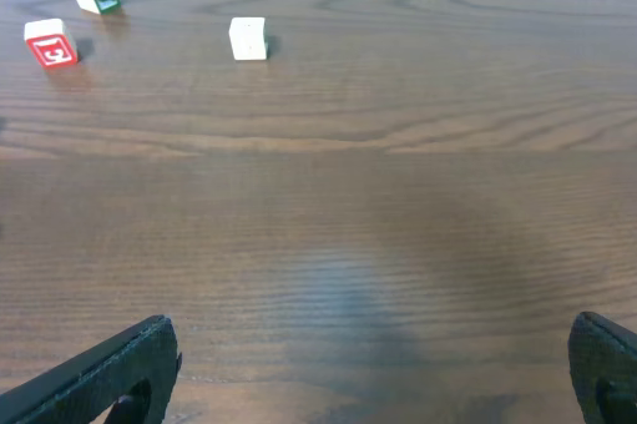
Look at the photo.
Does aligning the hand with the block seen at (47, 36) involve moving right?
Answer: No
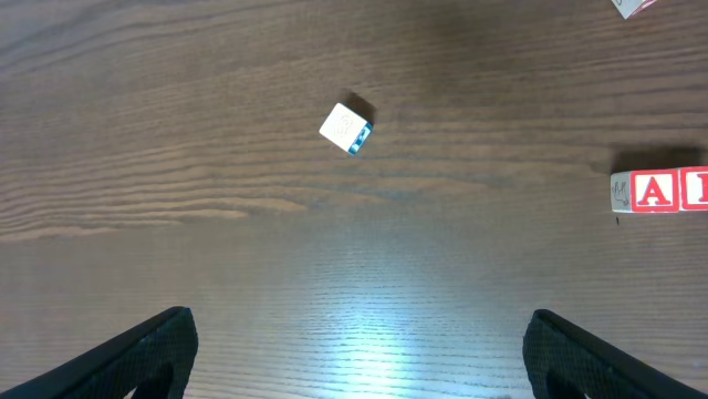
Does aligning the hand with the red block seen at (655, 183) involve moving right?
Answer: Yes
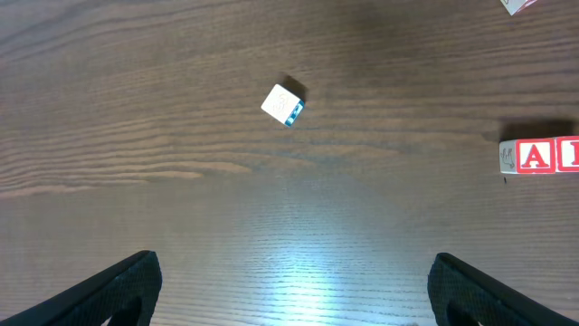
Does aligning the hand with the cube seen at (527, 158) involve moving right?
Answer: Yes
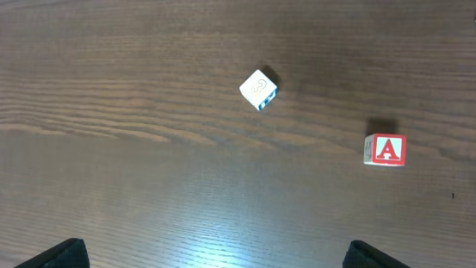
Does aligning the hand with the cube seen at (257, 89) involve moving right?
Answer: Yes
